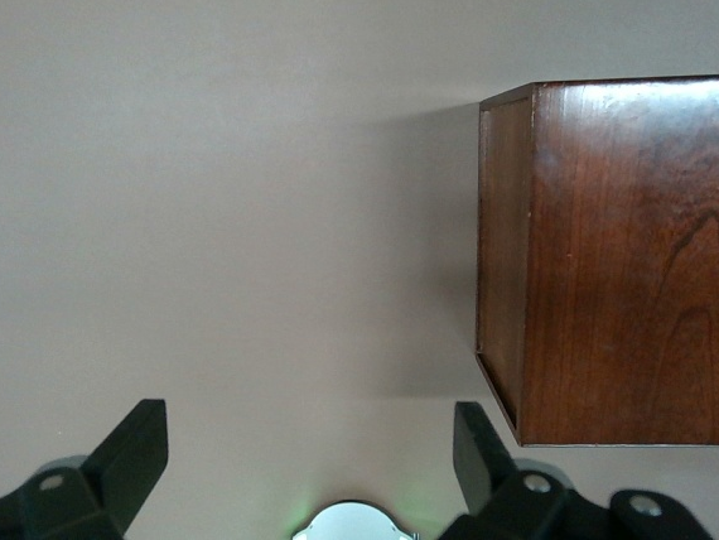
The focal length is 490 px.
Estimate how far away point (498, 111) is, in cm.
53.1
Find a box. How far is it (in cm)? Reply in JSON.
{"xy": [619, 263], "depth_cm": 43.6}
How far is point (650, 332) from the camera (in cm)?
44.7
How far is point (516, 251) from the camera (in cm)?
47.3
